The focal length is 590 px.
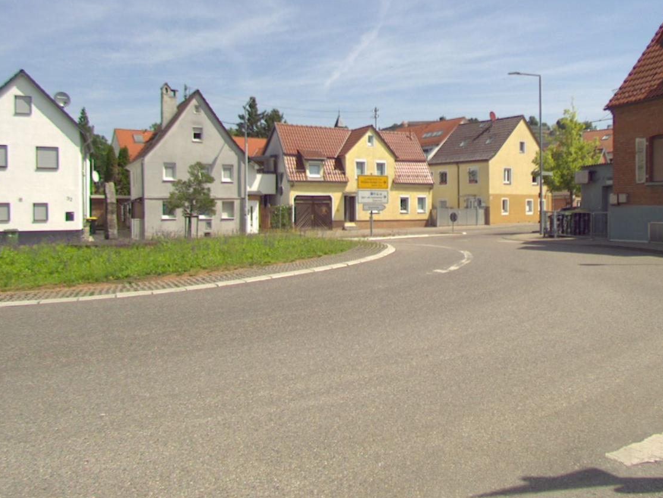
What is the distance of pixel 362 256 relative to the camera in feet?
42.1

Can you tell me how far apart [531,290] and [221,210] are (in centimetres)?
3087

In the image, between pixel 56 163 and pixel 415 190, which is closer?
pixel 56 163

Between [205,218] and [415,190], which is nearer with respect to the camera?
[205,218]

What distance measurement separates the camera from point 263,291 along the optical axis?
29.7 ft

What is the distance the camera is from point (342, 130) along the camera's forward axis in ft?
148

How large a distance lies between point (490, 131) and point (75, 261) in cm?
4468

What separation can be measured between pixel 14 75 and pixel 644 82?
30758 mm

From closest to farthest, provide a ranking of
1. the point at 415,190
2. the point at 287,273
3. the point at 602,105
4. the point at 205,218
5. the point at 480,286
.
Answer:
the point at 480,286
the point at 287,273
the point at 602,105
the point at 205,218
the point at 415,190

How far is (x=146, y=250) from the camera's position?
42.1 ft

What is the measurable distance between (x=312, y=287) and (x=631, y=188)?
15.2 m

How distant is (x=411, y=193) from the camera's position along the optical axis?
45638 millimetres

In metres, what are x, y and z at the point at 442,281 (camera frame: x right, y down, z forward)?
(1.84, 0.52, 9.67)

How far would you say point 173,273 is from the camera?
1099cm

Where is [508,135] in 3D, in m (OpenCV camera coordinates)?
(15.16, -9.44, 49.10)

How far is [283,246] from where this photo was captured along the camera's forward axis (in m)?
14.3

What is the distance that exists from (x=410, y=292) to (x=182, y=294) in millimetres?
3334

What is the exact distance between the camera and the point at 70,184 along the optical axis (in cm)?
3412

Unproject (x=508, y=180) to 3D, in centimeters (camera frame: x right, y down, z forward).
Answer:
(1531, -571, 4966)

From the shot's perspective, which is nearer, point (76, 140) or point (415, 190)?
point (76, 140)

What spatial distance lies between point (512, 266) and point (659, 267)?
2.92 metres

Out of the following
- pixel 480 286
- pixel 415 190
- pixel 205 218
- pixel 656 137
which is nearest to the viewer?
pixel 480 286

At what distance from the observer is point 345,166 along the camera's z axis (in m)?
42.8
